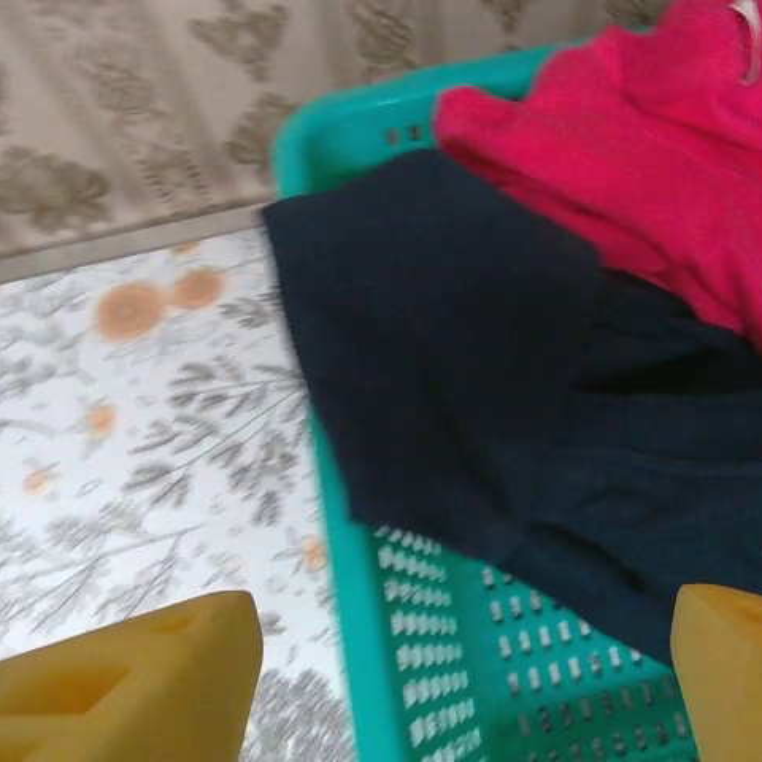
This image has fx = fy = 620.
To center the teal basket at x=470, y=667 on the tool axis, the gripper moves 5 millimeters right and 151 millimeters down.
The along-axis distance from the fingertips to the teal basket works out to 118 millimeters.
